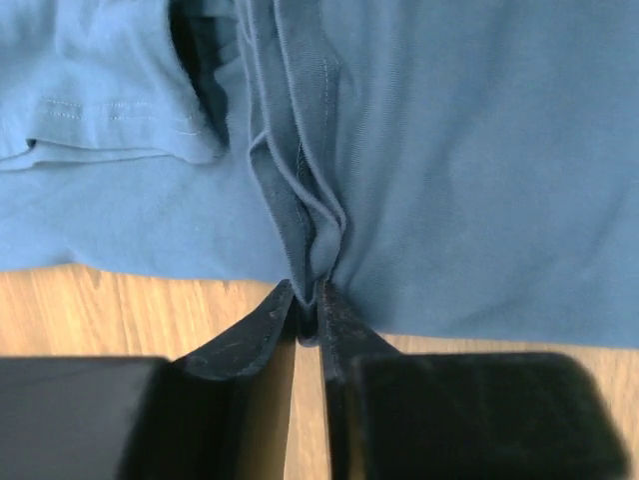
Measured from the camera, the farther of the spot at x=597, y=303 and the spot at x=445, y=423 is the spot at x=597, y=303.
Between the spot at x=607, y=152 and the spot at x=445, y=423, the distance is 5.1 inches.
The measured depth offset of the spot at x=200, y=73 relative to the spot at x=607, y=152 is 1.3 inches.
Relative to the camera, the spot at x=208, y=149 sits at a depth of 6.2 inches.
